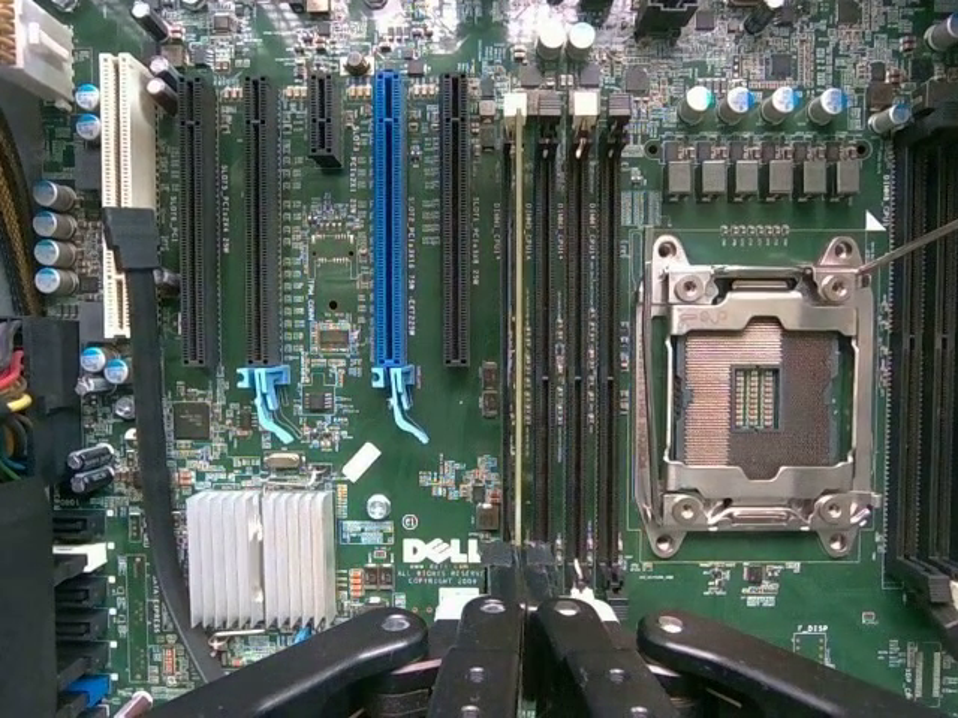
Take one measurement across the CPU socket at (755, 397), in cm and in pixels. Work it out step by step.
Real size ~ 8.3 cm
Endpoints: (755, 267), (755, 530)
Apparent size = 530 - 267 = 263 px
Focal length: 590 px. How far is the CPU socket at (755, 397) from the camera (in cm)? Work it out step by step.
Depth = focal length * real size / apparent size = 590 * 8.3 / 263 = 18.6 cm
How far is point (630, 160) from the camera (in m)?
0.187
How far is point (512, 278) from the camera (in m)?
0.186
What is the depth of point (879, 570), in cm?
19.0
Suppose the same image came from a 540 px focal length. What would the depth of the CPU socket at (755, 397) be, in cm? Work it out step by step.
Depth = focal length * real size / apparent size = 540 * 8.3 / 263 = 17.0 cm
